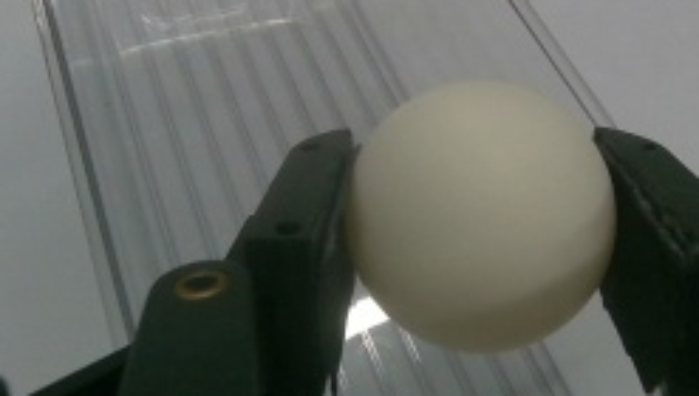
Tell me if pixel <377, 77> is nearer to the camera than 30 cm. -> Yes.
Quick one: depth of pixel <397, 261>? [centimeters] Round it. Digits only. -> 8
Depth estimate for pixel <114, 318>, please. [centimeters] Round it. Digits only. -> 17
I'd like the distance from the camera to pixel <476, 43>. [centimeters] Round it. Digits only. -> 23
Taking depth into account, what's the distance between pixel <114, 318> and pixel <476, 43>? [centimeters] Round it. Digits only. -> 15
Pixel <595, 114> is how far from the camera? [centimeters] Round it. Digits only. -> 22
